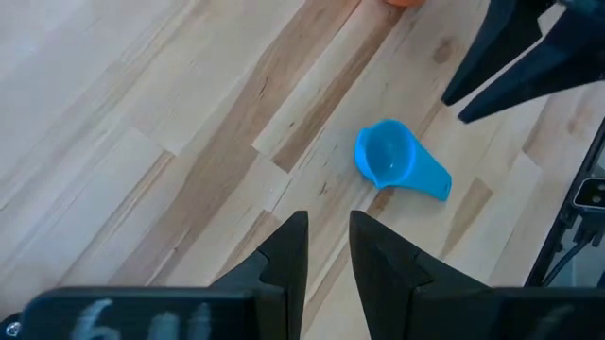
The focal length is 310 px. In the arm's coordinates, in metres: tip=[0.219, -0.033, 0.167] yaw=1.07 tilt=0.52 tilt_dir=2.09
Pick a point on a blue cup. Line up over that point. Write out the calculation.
Blue cup: pixel (395, 161)
Where the gripper would land: (259, 210)
Error right in the image: about 0.134 m
Error up in the image: about 0.047 m
Image right, in the arm's axes = (cos(yaw), sin(yaw)) = (cos(1.07), sin(1.07)) = (0.480, 0.877)
Image up, in the arm's axes = (-sin(yaw), cos(yaw)) = (-0.877, 0.480)
Move = error right * image right + error up * image up = 0.134 * (0.480, 0.877) + 0.047 * (-0.877, 0.480) = (0.023, 0.140) m
Target = tip + move = (0.219, -0.033) + (0.023, 0.140) = (0.242, 0.107) m
Length of the move = sqrt(0.023^2 + 0.140^2) = 0.142 m
Lined up already (within 0.02 m)? 0.142 >= 0.02, so no
